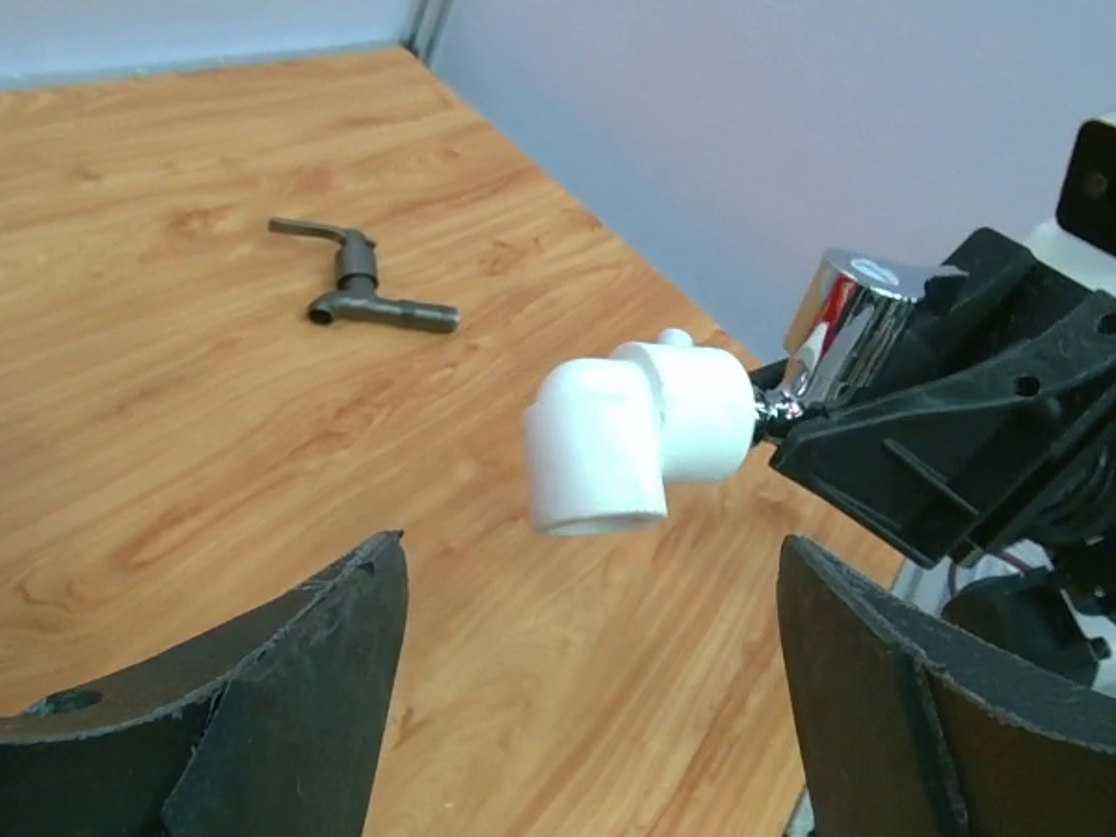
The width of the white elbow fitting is 4 centimetres.
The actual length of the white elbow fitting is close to 6 centimetres.
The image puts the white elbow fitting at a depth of 19 centimetres.
